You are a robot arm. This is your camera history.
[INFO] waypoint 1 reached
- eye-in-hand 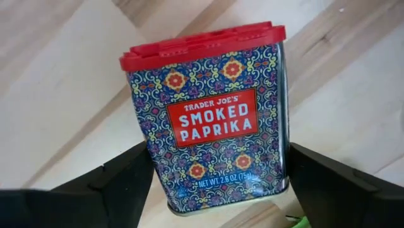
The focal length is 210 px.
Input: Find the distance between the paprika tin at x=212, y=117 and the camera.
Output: approx. 0.086 metres
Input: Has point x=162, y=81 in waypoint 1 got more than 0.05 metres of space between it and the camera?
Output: yep
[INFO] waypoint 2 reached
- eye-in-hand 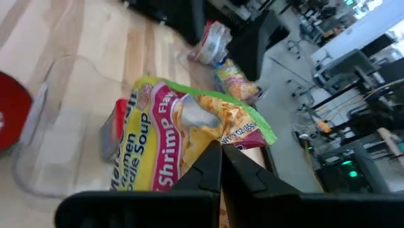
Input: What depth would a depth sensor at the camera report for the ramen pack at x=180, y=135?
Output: approx. 0.116 metres
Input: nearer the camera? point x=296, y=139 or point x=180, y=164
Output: point x=180, y=164
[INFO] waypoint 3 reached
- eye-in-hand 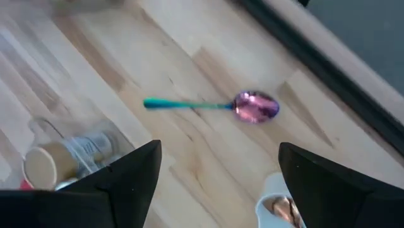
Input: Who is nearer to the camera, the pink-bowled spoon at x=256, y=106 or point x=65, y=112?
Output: the pink-bowled spoon at x=256, y=106
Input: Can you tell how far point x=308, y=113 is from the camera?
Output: approx. 0.265 metres
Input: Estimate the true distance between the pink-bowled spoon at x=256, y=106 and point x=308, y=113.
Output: approx. 0.069 metres
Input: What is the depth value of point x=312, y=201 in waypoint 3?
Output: approx. 0.079 metres
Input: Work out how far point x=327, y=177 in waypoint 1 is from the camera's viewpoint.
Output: approx. 0.074 metres
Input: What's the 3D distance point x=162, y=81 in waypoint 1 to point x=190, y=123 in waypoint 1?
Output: approx. 0.021 metres
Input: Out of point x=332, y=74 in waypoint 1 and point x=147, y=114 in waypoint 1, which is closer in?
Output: point x=147, y=114 in waypoint 1
